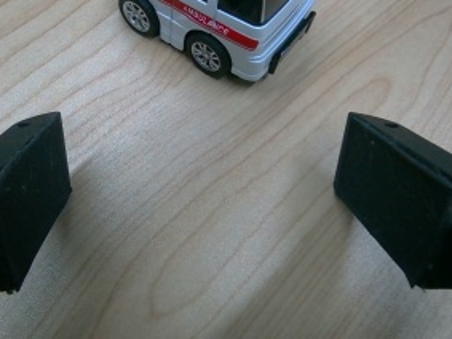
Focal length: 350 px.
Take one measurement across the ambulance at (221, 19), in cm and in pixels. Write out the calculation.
Actual size ≈ 6.3 cm
Opposite edges: (125, 19), (313, 19)
Size in pixels = 313 - 125 = 188 px
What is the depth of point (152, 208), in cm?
10.1
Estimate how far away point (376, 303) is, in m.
0.092
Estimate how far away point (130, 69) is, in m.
0.120
